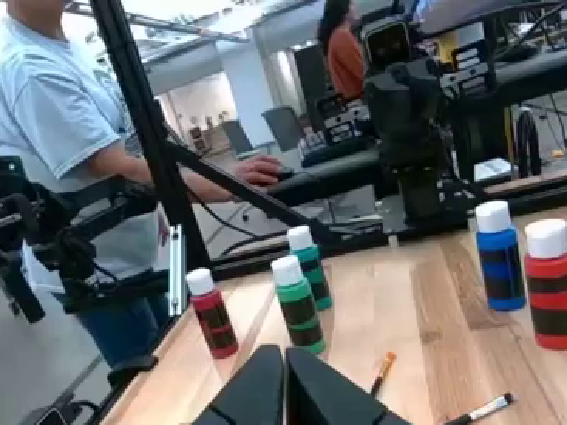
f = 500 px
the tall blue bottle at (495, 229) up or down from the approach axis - Down.
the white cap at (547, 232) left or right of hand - Right.
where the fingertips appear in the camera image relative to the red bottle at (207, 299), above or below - Below.
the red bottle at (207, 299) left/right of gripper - Left.
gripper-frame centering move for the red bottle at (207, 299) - Left: 4.3 centimeters; down: 15.3 centimeters.
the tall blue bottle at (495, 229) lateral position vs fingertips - Right: 21.8 centimeters.
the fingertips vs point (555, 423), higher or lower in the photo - Higher.
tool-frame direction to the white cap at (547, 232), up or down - Down.
